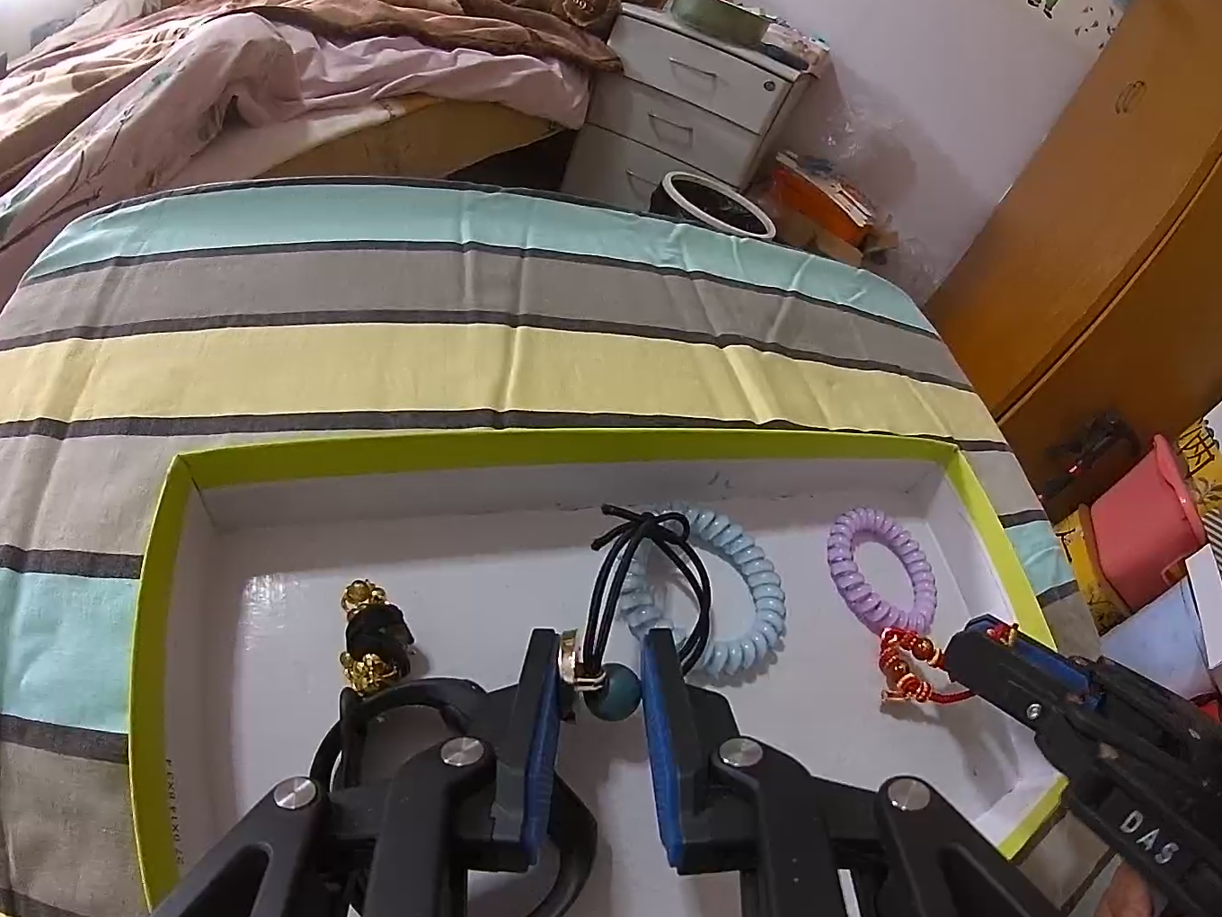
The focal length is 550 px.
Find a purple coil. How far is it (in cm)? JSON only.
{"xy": [864, 524], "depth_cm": 19.4}
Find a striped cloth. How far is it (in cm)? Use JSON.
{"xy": [265, 309], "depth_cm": 17.4}
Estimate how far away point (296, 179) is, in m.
0.215
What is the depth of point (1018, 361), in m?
0.746
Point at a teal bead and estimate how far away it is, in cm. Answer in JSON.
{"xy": [615, 703], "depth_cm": 12.3}
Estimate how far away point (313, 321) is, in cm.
17.8
